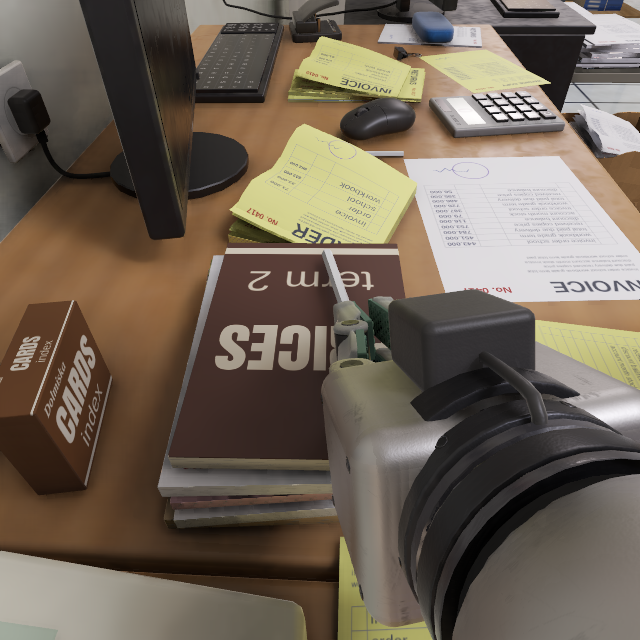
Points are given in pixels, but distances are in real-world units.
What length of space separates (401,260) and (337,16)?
217.2 centimetres

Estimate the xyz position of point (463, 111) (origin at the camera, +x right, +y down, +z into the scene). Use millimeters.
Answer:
(207, -300, 709)

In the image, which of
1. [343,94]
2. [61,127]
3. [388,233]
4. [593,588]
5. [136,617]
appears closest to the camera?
[593,588]

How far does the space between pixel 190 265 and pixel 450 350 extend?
38.4 centimetres

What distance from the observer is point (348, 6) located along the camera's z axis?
1339 millimetres

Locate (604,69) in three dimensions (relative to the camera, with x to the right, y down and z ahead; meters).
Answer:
(0.733, -0.646, 1.269)

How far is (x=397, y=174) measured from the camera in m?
0.554

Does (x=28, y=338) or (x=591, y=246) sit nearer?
(x=28, y=338)

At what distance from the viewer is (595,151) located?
162.4 centimetres

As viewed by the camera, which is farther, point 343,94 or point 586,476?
point 343,94

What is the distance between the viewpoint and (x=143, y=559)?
0.918 ft

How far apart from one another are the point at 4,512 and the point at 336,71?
73.9cm

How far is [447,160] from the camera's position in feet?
2.059

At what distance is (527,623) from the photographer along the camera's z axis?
0.066 metres

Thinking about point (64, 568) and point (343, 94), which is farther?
point (343, 94)

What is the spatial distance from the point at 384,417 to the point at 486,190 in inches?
20.12

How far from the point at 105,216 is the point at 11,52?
0.708 ft

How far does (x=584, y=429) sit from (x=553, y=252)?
1.399 ft

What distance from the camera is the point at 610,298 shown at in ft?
1.412

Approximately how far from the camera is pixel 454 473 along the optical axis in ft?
0.347

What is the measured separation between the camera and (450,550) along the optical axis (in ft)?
0.313

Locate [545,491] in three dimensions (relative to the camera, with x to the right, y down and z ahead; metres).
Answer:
(0.044, 0.033, 0.096)

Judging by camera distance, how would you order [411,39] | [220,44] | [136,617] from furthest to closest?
[411,39] > [220,44] > [136,617]
